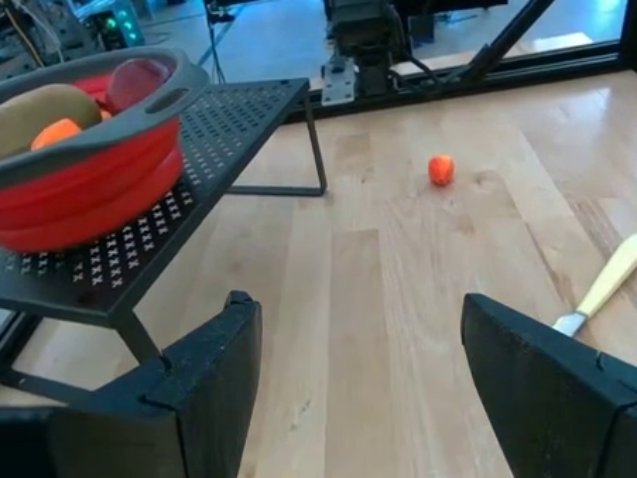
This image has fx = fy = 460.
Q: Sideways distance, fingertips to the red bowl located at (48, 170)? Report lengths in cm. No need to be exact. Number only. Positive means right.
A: -15
